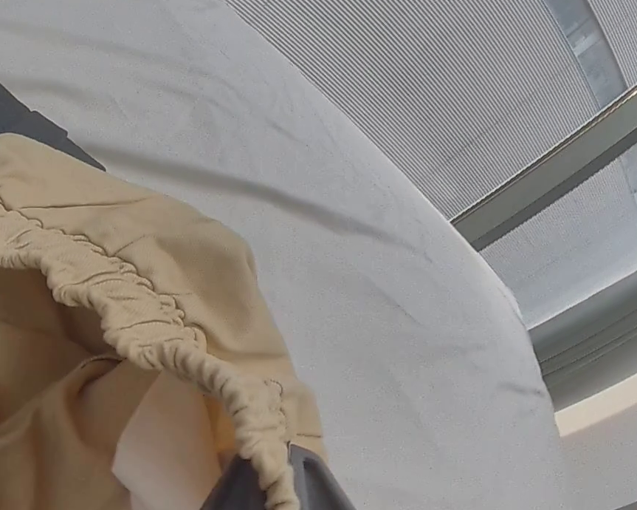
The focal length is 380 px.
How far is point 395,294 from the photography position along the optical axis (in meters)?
0.610

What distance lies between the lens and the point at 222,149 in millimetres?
450

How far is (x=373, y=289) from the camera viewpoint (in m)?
0.560

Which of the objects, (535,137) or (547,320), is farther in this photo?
(547,320)

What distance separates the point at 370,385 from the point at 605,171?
4.517 feet

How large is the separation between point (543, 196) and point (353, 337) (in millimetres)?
1195

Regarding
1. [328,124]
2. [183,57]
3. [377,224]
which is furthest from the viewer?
[328,124]

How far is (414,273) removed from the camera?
0.735 meters

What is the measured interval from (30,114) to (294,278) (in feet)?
0.985

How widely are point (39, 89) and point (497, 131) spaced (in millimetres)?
1368

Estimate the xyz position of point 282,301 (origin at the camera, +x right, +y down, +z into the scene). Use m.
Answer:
(-0.036, 0.047, 0.387)

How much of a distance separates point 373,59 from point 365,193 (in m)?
0.586

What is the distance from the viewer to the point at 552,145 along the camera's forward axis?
1.311m

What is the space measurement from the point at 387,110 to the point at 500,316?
2.487 feet

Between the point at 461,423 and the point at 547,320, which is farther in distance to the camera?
the point at 547,320

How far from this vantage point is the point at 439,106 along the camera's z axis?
3.982 feet

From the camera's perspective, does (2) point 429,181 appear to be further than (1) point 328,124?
Yes

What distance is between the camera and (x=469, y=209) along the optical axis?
1.504 m

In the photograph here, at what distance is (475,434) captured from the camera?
1.904 ft

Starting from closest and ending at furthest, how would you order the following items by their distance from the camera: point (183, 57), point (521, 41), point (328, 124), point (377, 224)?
point (183, 57), point (377, 224), point (328, 124), point (521, 41)

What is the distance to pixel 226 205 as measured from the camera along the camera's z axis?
400 millimetres

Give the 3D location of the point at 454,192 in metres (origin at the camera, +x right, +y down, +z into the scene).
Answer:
(0.525, -0.237, 1.442)

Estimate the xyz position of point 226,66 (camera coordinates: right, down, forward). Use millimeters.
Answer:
(-155, -332, 616)
